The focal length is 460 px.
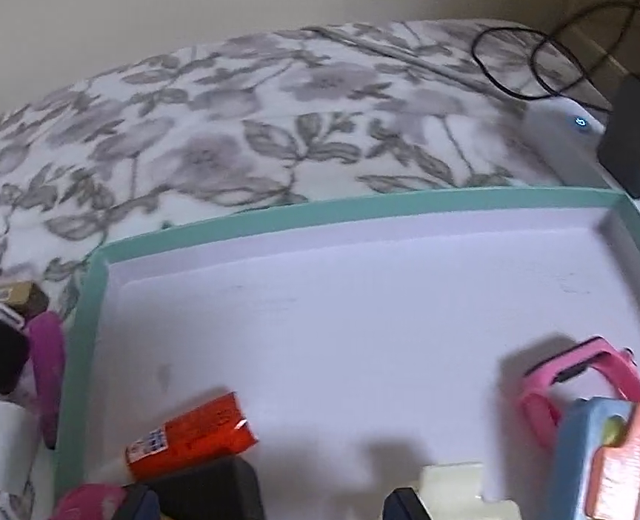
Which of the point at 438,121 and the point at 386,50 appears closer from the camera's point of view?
the point at 438,121

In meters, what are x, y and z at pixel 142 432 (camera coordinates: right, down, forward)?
(-0.079, 0.075, 0.182)

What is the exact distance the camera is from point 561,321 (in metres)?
0.204

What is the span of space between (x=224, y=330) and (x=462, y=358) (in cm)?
11.2

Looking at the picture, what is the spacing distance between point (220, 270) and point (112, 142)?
0.180 m

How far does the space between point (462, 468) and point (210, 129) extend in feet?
0.912

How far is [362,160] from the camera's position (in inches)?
11.22

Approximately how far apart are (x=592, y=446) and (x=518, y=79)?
0.327 m

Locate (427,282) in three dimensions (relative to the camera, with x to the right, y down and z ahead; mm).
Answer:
(53, 10, 221)

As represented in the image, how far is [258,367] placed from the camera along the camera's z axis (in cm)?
19.8

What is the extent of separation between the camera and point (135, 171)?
0.300m

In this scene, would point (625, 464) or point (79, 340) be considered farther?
point (79, 340)

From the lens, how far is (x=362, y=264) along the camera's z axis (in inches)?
9.05

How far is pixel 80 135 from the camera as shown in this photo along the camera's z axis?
0.350 metres

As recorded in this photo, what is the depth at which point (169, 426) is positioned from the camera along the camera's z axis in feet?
0.539

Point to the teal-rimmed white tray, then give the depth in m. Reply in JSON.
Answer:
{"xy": [81, 372], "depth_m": 0.181}

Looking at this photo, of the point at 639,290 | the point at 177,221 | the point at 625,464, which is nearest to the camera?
the point at 625,464

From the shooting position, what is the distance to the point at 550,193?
0.735 ft
